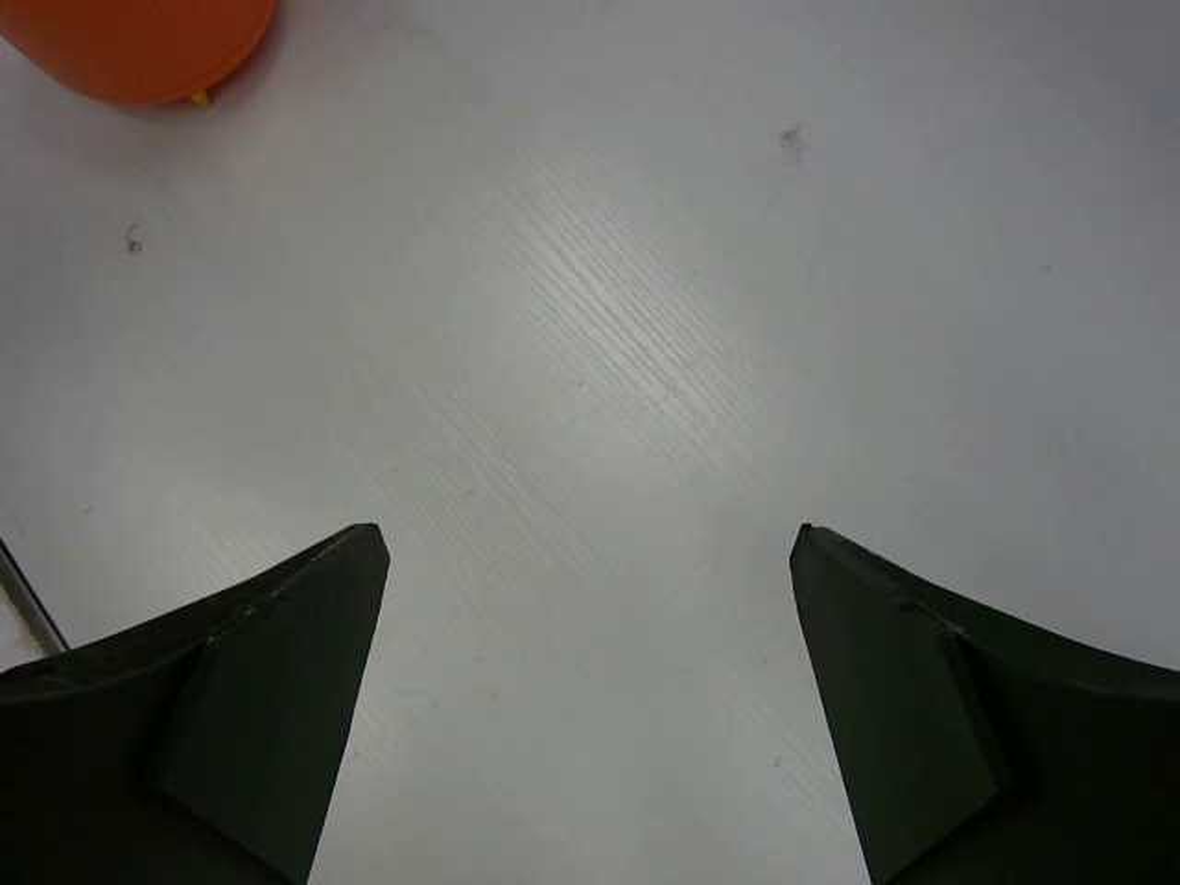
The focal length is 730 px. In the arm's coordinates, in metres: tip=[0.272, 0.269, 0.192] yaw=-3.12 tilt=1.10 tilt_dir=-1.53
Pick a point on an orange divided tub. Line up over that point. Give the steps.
Orange divided tub: at (117, 50)
Where the gripper would land: (609, 587)
Gap right in the image ≈ -0.235 m
Gap up in the image ≈ 0.254 m
Image right, in the arm's axes = (cos(yaw), sin(yaw)) = (cos(-3.12), sin(-3.12)) = (-1.000, -0.022)
Image up, in the arm's axes = (-sin(yaw), cos(yaw)) = (0.022, -1.000)
Move = gap right × image right + gap up × image up = -0.235 × (-1.000, -0.022) + 0.254 × (0.022, -1.000) = (0.241, -0.249) m
Target = tip + move = (0.272, 0.269) + (0.241, -0.249) = (0.513, 0.020) m
Distance to move = √(0.241² + (-0.249)²) = 0.347 m
Lined up to begin with (within 0.02 m)? 0.347 ≥ 0.02, so no
